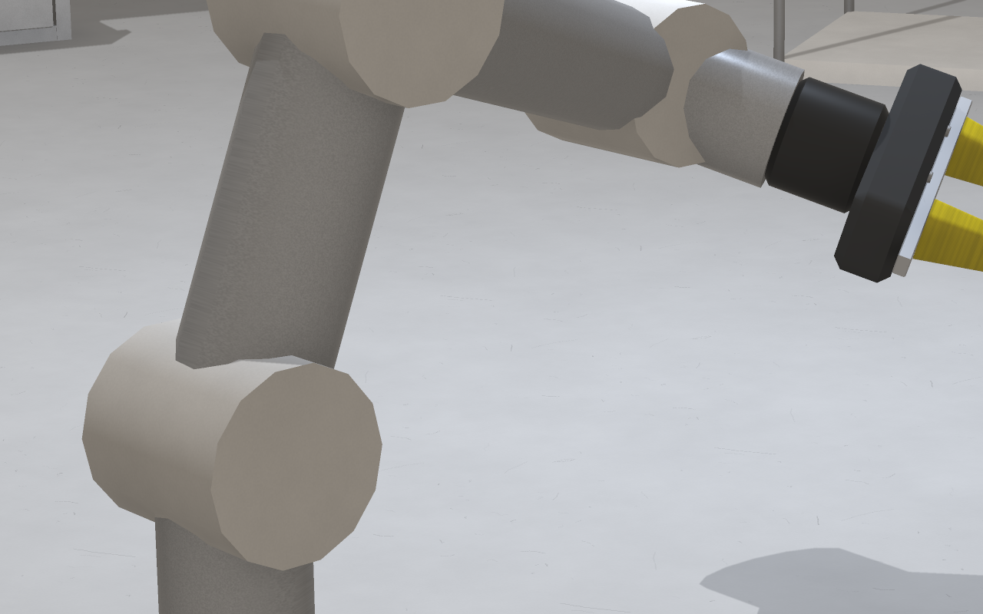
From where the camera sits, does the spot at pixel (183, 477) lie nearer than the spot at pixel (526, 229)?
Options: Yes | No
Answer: Yes
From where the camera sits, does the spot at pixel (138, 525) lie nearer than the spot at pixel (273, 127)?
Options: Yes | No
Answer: No
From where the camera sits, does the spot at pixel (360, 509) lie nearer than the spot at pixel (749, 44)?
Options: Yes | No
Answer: Yes
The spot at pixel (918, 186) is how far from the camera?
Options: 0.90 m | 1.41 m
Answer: 1.41 m
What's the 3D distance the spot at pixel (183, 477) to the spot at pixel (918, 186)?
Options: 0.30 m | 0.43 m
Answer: 0.43 m
